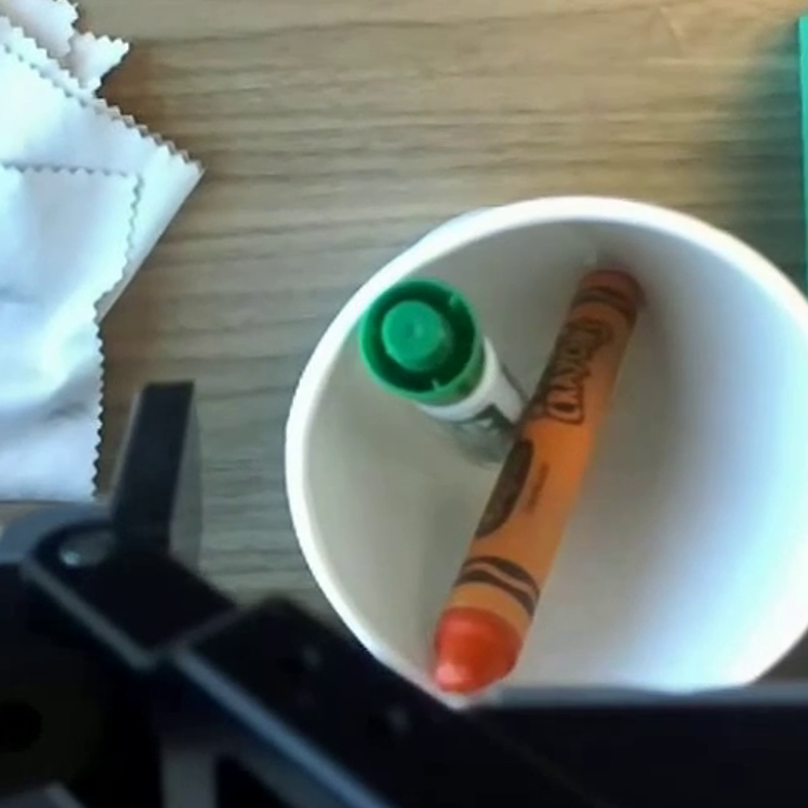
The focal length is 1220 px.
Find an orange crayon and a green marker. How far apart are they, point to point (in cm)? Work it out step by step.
Orange crayon: pixel (483, 623), depth ≈ 20.0 cm
Green marker: pixel (430, 360), depth ≈ 18.1 cm
Gap across the image ≈ 4.5 cm
Depth gap = 20.0 - 18.1 = 1.9 cm
Straight-line distance = sqrt(gap across the image^2 + depth gap^2) = sqrt(4.5^2 + 1.9^2) = 4.9 cm
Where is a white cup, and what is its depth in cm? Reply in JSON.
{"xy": [712, 527], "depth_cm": 22.4}
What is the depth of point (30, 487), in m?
0.308
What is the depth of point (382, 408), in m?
0.235
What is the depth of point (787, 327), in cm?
19.0
